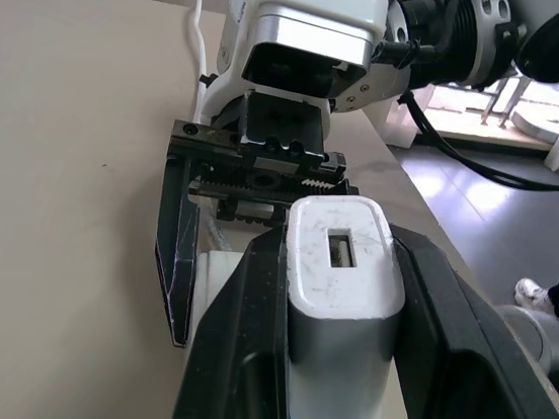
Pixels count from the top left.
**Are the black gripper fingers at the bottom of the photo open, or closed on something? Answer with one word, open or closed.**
Closed

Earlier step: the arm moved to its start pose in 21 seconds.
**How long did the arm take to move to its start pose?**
It took 21 seconds.

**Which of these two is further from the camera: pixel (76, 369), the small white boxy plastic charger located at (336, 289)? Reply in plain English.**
Given pixel (76, 369) and the small white boxy plastic charger located at (336, 289), the farther one from the lens is pixel (76, 369).

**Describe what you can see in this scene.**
Black gripper fingers in the foreground hold a white boxy charger with a port in its end. Another robot arm, white and black with a black gripper, reaches in over a light-coloured table. Part of the floor and a person's shoe can be seen on the right.

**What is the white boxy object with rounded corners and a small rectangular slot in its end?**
A USB charger

